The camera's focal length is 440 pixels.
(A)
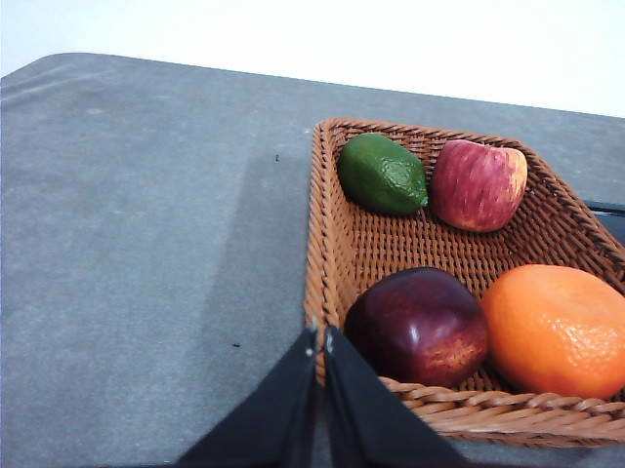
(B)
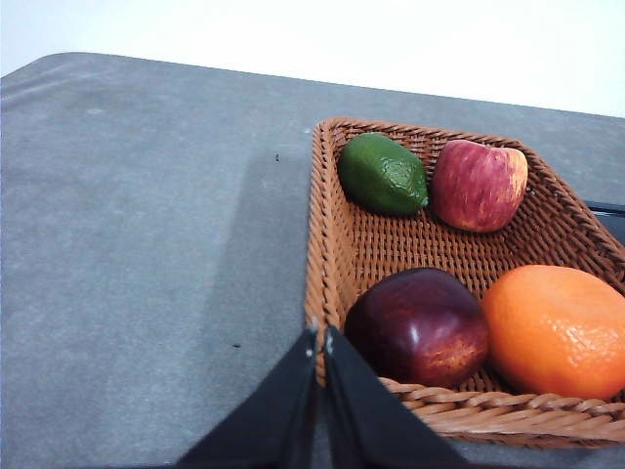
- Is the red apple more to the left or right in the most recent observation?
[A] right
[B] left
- A
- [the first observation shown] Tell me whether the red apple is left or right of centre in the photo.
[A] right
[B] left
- A
